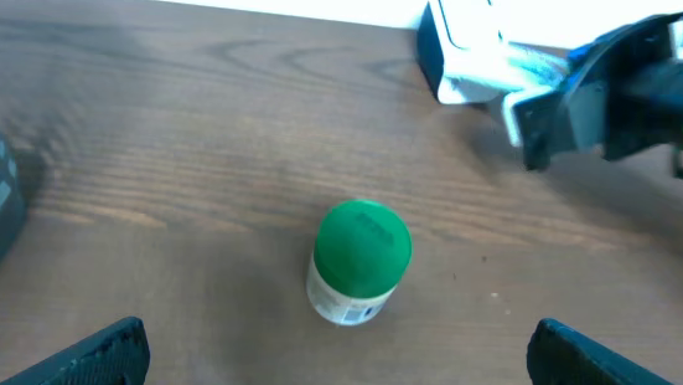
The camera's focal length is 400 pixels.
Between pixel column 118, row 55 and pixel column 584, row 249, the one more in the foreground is pixel column 584, row 249.
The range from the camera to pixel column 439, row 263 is 14.5 inches.
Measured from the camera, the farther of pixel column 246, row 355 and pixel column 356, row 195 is pixel column 356, row 195.
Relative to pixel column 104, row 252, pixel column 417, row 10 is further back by 9.7 inches.
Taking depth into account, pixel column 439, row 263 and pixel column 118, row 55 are 16.8 inches apart.
